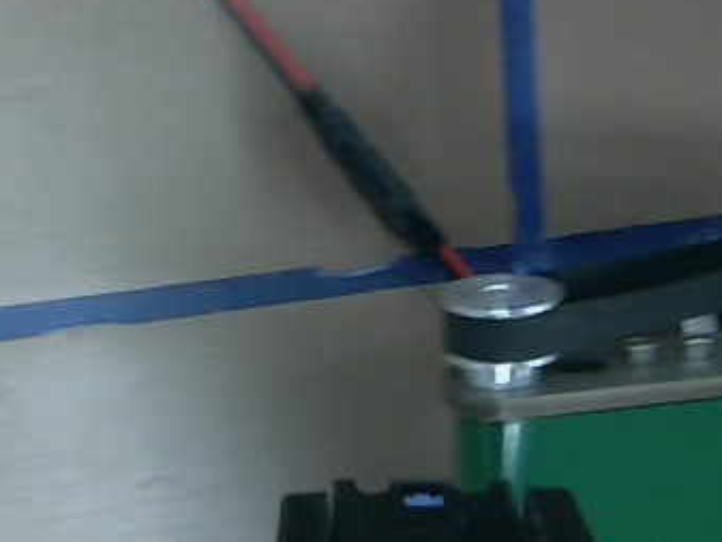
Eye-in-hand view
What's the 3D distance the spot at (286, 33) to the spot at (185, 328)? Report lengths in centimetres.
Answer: 9.0 cm or so.
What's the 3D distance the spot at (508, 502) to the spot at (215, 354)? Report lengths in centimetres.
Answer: 15.5 cm or so.
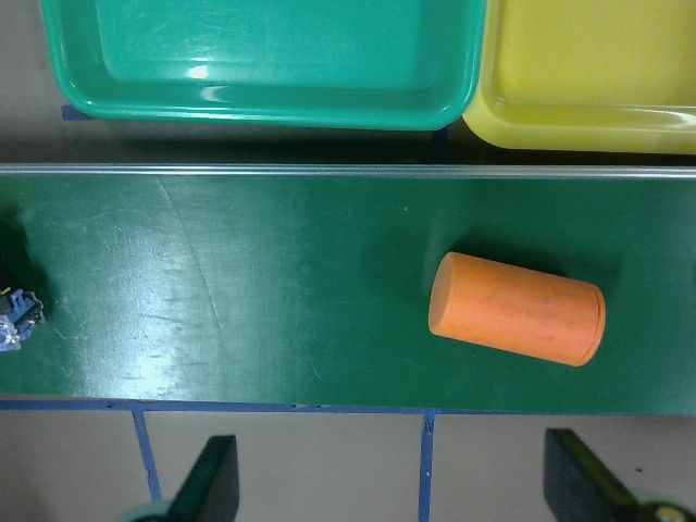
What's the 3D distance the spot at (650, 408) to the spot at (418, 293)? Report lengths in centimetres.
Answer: 16.4 cm or so.
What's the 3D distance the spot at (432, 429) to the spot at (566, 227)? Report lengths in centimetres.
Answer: 21.4 cm or so.
